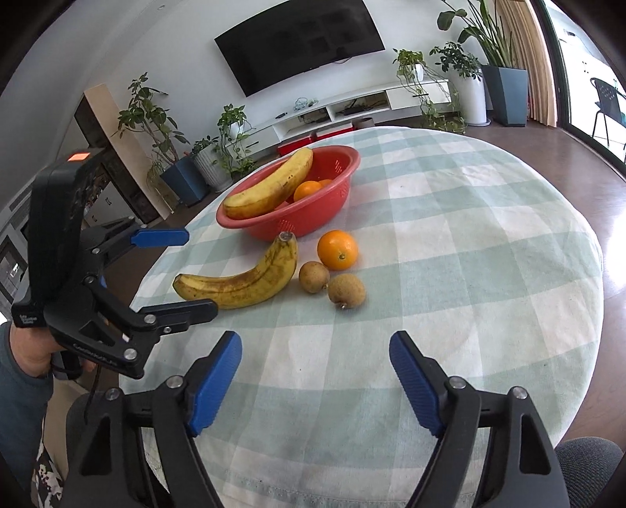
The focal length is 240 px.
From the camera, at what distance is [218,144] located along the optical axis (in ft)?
6.52

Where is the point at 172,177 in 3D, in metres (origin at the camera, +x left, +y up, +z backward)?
(1.520, 1.010, -2.118)

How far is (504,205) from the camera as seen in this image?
186mm

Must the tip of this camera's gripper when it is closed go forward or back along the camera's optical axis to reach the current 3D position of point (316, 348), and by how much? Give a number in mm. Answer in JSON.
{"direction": "forward", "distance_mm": 44}

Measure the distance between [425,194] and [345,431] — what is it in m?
0.25

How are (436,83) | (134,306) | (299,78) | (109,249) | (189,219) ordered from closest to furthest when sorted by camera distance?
1. (109,249)
2. (134,306)
3. (436,83)
4. (299,78)
5. (189,219)

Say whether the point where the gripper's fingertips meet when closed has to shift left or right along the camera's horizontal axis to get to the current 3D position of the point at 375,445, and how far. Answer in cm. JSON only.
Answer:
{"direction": "right", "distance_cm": 3.4}

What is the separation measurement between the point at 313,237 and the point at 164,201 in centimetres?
318.6

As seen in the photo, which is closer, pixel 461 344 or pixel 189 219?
pixel 461 344

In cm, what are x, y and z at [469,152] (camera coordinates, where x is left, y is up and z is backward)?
(-24.1, 18.5, -28.1)

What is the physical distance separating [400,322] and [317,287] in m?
0.08

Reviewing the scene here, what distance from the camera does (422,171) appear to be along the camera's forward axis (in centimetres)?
28.4

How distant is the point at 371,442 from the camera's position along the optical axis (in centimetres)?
11.0

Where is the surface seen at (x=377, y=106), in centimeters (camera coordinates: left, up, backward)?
(-54.1, 139.9, -163.3)

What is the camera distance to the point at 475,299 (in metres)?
0.14

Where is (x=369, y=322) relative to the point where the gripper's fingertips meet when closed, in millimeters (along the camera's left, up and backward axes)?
(-40, -2, -43)

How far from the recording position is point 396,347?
4.00 inches

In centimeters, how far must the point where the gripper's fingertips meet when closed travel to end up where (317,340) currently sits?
5.1

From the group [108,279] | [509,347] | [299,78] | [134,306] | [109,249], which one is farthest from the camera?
[108,279]

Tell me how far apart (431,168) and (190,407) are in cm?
35.5

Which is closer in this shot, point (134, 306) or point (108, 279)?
point (134, 306)

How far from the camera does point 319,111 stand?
1.84 metres

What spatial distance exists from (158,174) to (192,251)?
2.75m

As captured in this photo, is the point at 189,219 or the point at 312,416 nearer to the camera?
the point at 312,416

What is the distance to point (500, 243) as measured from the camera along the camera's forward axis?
0.16 metres

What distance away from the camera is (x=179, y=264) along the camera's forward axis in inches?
14.39

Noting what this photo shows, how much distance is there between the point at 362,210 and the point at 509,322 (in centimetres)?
19.8
